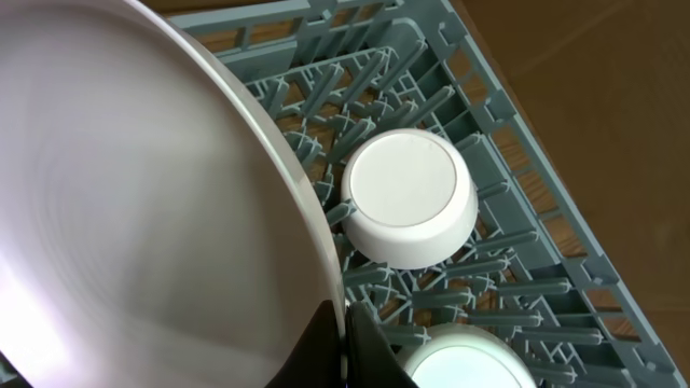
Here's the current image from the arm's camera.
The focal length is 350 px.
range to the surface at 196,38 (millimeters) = 246
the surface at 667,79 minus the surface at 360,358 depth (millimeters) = 312
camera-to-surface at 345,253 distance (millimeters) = 309
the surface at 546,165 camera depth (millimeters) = 329
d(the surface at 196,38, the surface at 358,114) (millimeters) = 170
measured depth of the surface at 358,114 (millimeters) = 362
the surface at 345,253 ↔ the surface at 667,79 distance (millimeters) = 397
